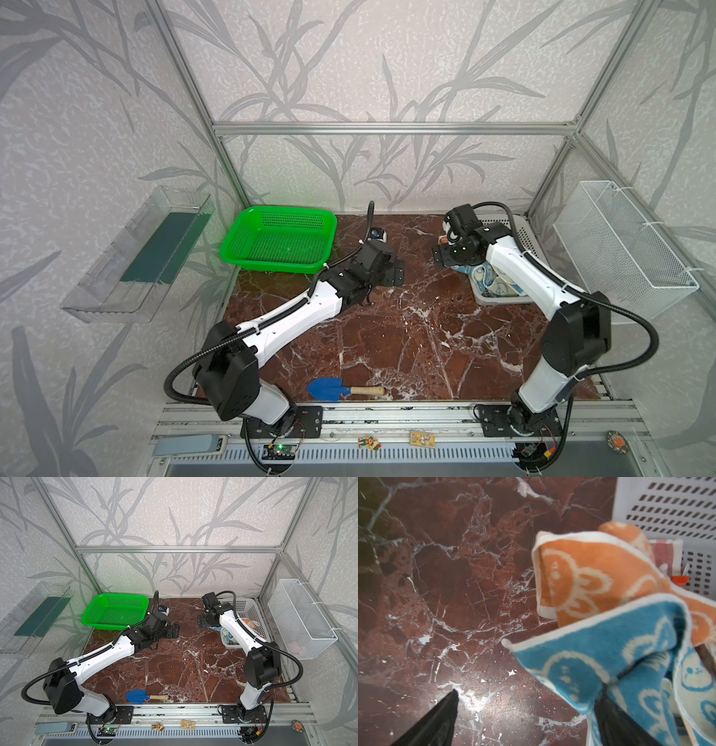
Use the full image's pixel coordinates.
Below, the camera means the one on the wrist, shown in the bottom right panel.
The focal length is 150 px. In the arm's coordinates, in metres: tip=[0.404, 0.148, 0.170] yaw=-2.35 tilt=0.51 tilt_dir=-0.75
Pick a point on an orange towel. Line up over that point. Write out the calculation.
Orange towel: pixel (593, 575)
Spot straight below the gripper: (524, 649)
Gap right in the picture ≈ 0.051 m
Gap up in the picture ≈ 0.076 m
Picture right, in the arm's axes = (cos(yaw), sin(yaw)) = (cos(-2.35), sin(-2.35)) = (-0.703, -0.711)
Picture up, in the arm's axes = (-sin(yaw), cos(yaw)) = (0.711, -0.703)
Move = gap right × picture right + gap up × picture up = 0.051 × (-0.703, -0.711) + 0.076 × (0.711, -0.703) = (0.018, -0.090) m
Target = tip + move = (0.404, 0.148) + (0.018, -0.090) = (0.422, 0.058) m
Distance to move = √(0.018² + (-0.090)²) = 0.092 m
Lined up before moving (within 0.02 m)? 0.092 ≥ 0.02, so no
